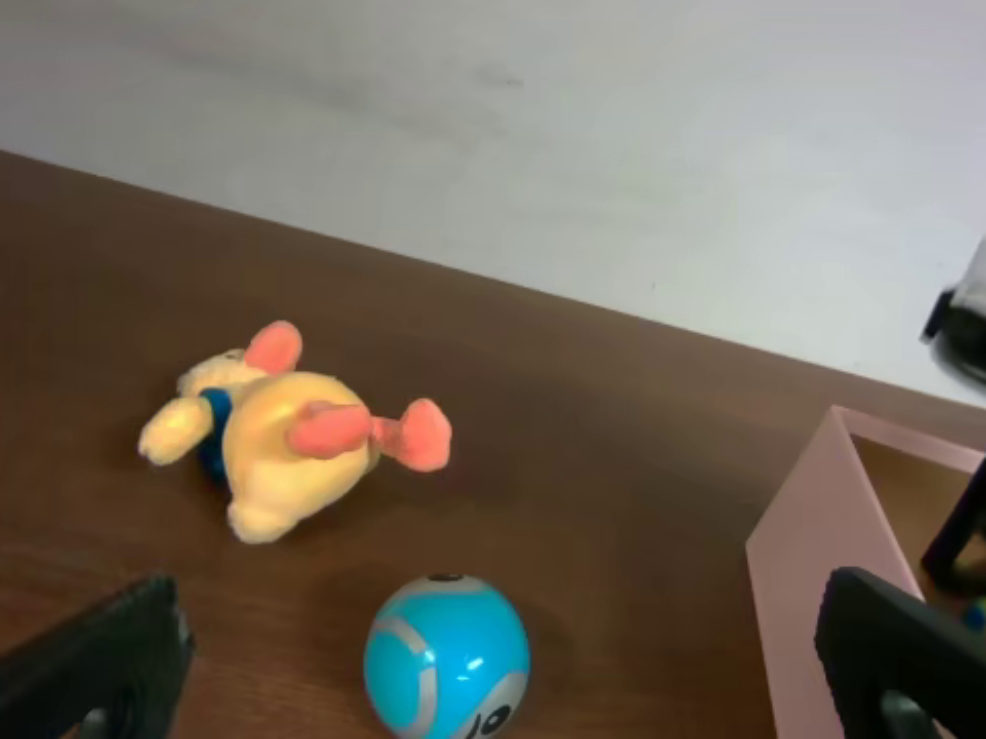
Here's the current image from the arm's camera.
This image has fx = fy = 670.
**Question:** Keeping the gripper fixed, which way in the image must the yellow plush toy be moved to line up with it: left or right?
A: left
B: right
**Answer:** B

**Question:** Consider the blue ball. Is the yellow plush toy to its right or its left in the image?
A: right
B: left
**Answer:** B

**Question:** Does a forward move of 0.19 meters leave the gripper's fingertips short of the blue ball?
A: No
B: Yes
**Answer:** A

